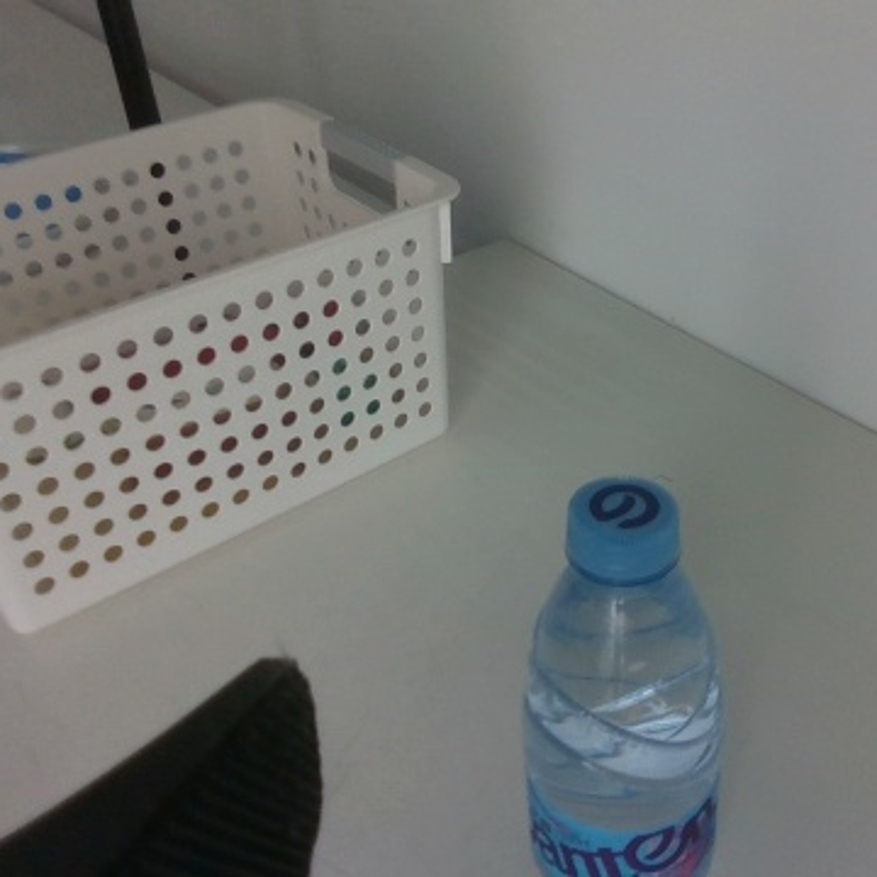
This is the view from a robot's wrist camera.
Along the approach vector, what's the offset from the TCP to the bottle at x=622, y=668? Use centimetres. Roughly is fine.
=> ~16 cm
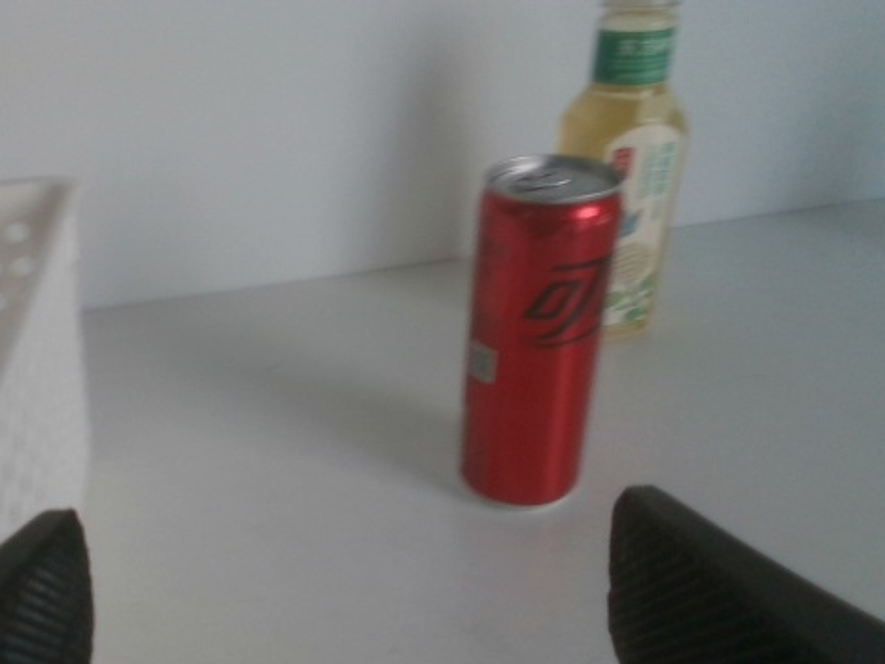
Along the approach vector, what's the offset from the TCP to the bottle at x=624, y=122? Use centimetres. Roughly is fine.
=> ~37 cm
